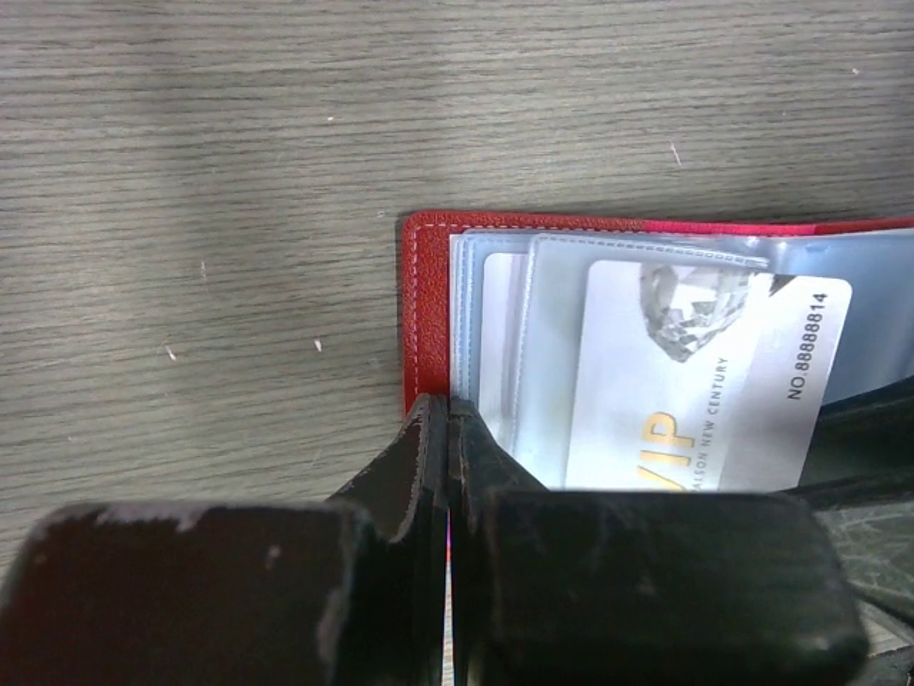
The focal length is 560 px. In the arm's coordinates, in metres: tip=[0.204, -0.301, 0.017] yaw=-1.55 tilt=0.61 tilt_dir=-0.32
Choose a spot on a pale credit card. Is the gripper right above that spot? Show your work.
Pale credit card: at (706, 360)
Going straight down, the gripper lands at: (441, 406)
Gap right in the picture ≈ 0.068 m
Gap up in the picture ≈ 0.014 m
Picture right, in the arm's axes = (cos(yaw), sin(yaw)) = (cos(-1.55), sin(-1.55)) = (0.021, -1.000)
Picture up, in the arm's axes = (-sin(yaw), cos(yaw)) = (1.000, 0.021)
Move = gap right × picture right + gap up × picture up = 0.068 × (0.021, -1.000) + 0.014 × (1.000, 0.021) = (0.015, -0.068) m
Target = tip + move = (0.204, -0.301) + (0.015, -0.068) = (0.219, -0.369) m
Length of the move = √(0.015² + (-0.068)²) = 0.070 m
Lined up (within 0.02 m)? 0.070 ≥ 0.02, so no
